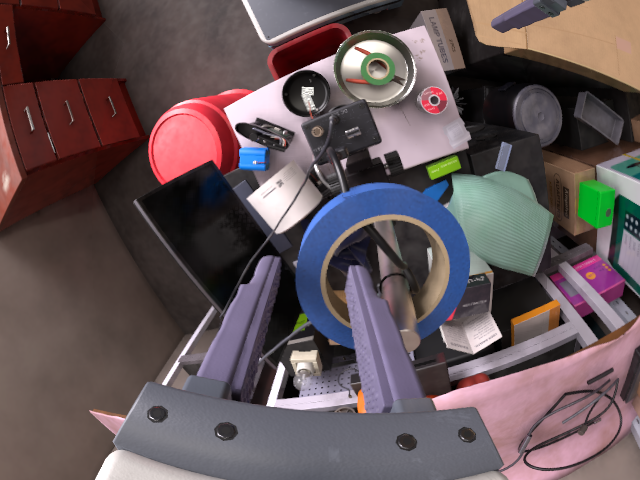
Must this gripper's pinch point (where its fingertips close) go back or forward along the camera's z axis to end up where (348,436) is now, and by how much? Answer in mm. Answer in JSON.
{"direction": "back", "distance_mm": 117}

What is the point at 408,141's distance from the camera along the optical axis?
0.536 meters

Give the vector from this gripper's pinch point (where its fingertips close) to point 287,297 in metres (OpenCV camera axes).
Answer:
(-0.065, 0.101, 0.435)

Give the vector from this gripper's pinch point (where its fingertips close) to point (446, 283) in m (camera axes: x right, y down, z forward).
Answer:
(0.085, 0.008, 0.007)

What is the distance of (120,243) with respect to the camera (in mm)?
1540

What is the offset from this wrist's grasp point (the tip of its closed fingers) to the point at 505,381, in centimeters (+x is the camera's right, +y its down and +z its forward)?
(24.6, 16.5, 12.8)

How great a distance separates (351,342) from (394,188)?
0.105 meters

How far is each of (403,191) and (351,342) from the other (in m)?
0.104

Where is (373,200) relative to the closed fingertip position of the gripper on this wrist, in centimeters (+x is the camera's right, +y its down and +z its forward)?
(3.3, -4.2, -0.9)

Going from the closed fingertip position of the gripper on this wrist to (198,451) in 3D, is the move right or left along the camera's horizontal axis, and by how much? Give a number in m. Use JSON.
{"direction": "left", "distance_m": 0.019}

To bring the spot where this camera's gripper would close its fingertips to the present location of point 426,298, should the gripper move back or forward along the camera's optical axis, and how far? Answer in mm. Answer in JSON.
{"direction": "forward", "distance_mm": 22}

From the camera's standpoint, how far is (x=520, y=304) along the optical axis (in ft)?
1.988

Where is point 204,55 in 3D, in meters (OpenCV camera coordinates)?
(-0.524, -0.837, 1.064)

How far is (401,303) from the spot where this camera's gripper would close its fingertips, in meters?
0.056

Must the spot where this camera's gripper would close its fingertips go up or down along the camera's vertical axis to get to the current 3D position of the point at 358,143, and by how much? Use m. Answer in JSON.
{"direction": "up", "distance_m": 0.105}

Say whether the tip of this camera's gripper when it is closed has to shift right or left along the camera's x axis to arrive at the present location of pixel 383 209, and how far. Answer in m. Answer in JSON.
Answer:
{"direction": "right", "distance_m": 0.039}

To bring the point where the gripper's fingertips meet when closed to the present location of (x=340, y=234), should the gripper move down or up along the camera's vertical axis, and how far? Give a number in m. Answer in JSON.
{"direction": "up", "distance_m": 0.023}

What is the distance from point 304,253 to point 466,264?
10.3cm

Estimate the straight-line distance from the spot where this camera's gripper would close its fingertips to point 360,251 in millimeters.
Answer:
487

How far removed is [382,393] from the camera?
2.96 inches
